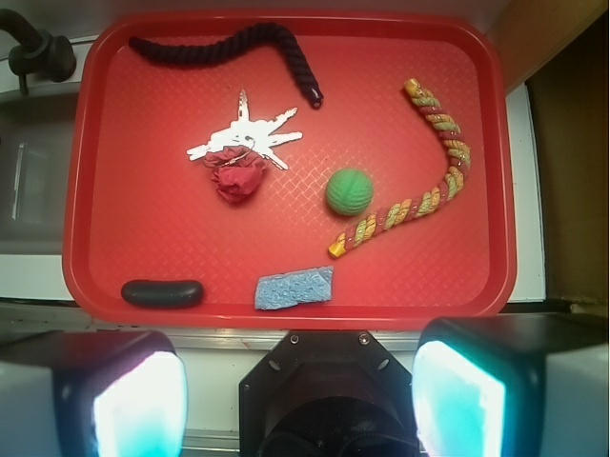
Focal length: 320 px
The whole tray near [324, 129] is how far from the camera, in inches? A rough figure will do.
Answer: 12 inches.
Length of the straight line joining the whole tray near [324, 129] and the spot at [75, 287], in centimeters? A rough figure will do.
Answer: 27 centimeters.
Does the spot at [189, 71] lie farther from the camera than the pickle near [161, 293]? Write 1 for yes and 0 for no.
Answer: 1
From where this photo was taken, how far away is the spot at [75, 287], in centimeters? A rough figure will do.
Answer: 27 centimeters.
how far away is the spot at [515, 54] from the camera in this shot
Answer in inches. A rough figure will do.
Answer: 11 inches.
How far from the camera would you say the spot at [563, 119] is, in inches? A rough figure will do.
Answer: 10 inches.
